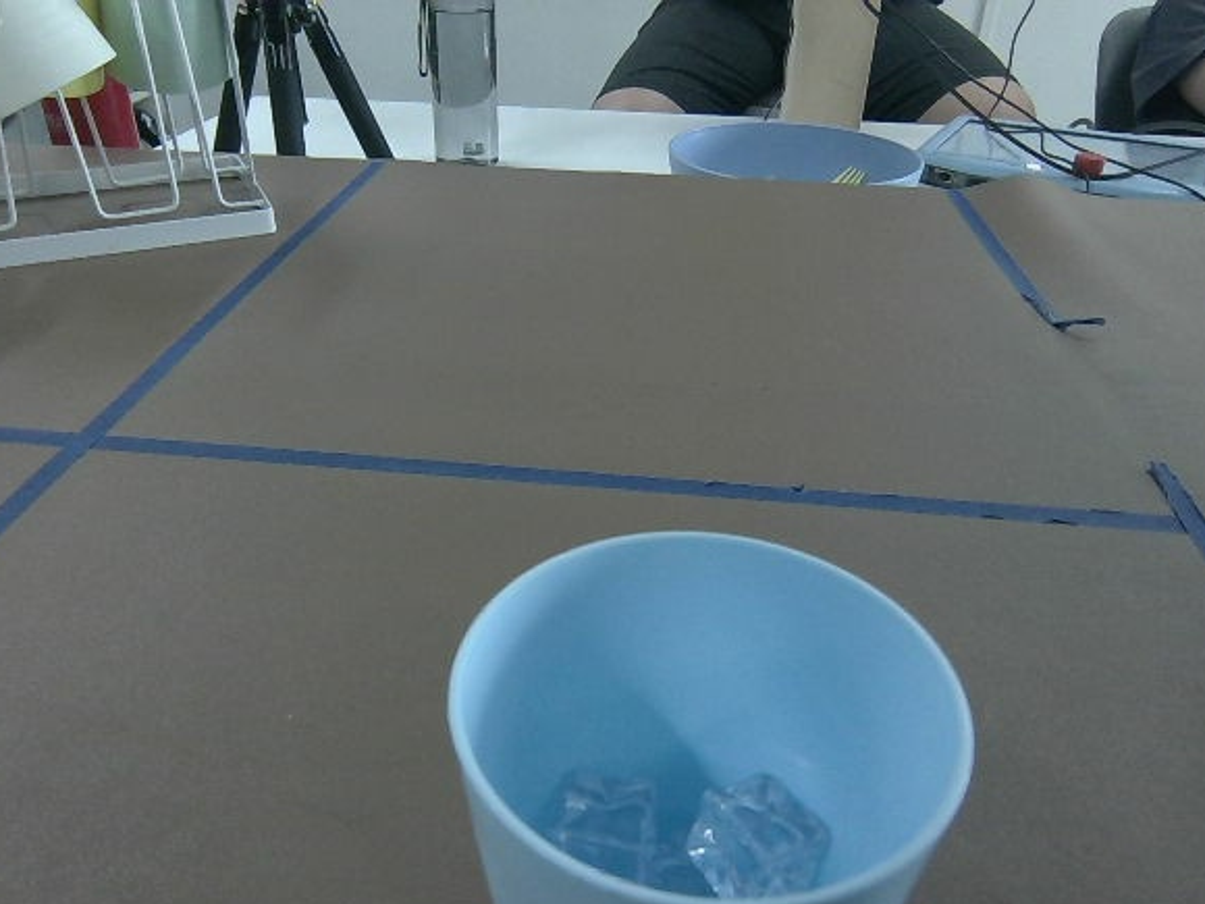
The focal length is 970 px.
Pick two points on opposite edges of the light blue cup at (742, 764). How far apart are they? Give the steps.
Physical span ≈ 7.1 cm
Edges: (460, 764), (971, 764)
Span in pixels = 971 - 460 = 511 px
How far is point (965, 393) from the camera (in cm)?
41.4
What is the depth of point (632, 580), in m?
0.178
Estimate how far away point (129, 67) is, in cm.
53.5
